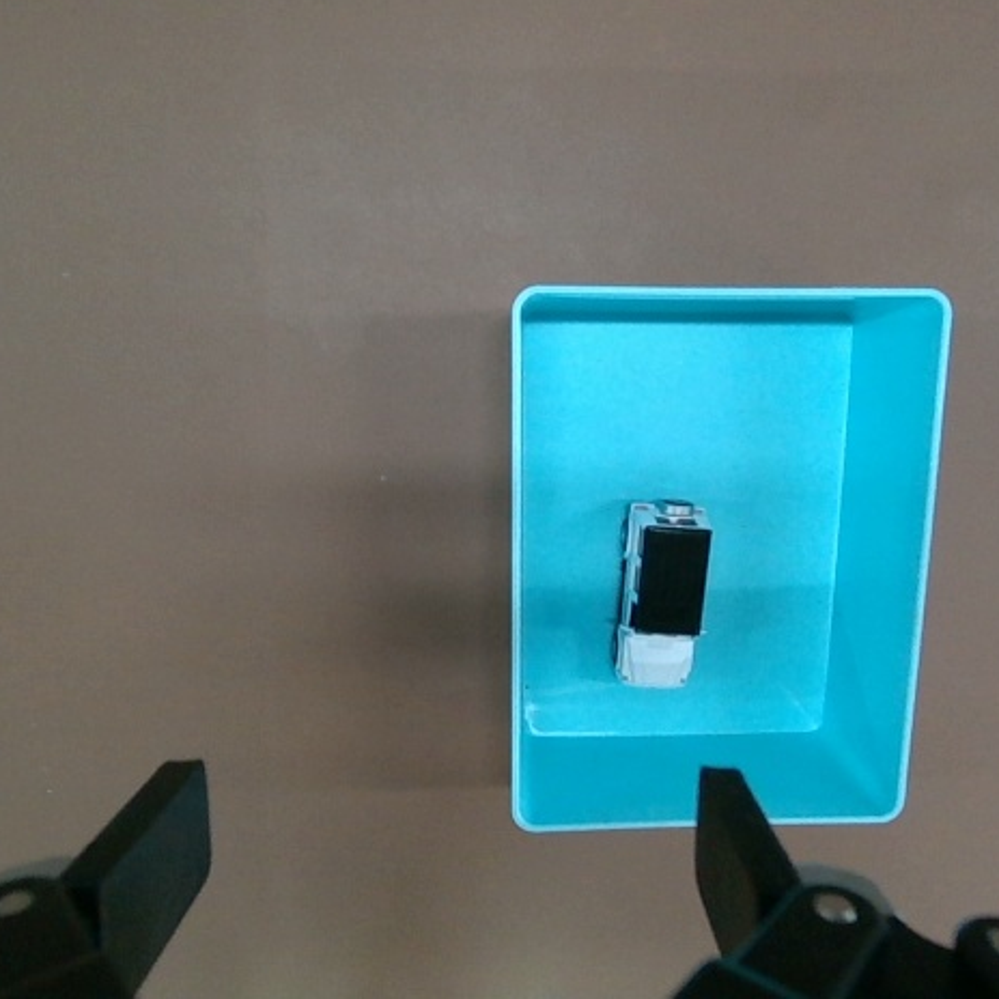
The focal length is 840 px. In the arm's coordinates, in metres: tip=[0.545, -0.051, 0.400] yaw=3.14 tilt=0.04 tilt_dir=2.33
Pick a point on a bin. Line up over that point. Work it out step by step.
Bin: pixel (892, 528)
Where the gripper would land: (476, 486)
Gap right in the image ≈ 0.255 m
Gap up in the image ≈ -0.020 m
Image right, in the arm's axes = (cos(yaw), sin(yaw)) = (cos(3.14), sin(3.14)) = (-1.000, 0.002)
Image up, in the arm's axes = (-sin(yaw), cos(yaw)) = (-0.002, -1.000)
Move = gap right × image right + gap up × image up = 0.255 × (-1.000, 0.002) + (-0.020) × (-0.002, -1.000) = (-0.255, 0.021) m
Goal = tip + move = (0.545, -0.051) + (-0.255, 0.021) = (0.290, -0.030) m
Distance to move = √((-0.255)² + 0.021²) = 0.256 m
Lined up before moving (within 0.02 m)? 0.256 ≥ 0.02, so no
